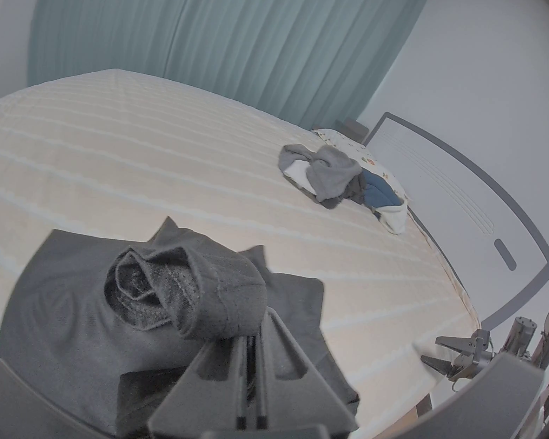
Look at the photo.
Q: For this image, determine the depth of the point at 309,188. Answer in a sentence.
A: The photo places the point at 309,188 at a depth of 0.433 metres.
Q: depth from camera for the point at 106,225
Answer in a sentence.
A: The camera sees the point at 106,225 at a depth of 0.158 metres.
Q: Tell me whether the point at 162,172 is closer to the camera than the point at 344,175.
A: Yep.
